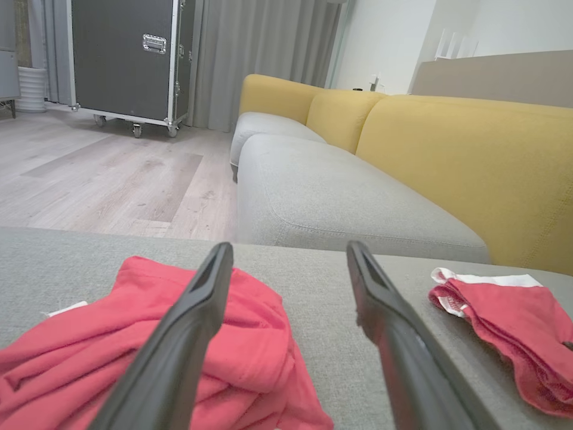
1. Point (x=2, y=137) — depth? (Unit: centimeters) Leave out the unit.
168.3
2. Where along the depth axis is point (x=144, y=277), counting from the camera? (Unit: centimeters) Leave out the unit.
21.7
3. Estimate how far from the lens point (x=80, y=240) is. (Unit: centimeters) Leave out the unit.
32.3
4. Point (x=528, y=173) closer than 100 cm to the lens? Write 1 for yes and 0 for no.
1
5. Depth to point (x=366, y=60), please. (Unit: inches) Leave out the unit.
93.3
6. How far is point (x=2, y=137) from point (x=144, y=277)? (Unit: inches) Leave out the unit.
87.0
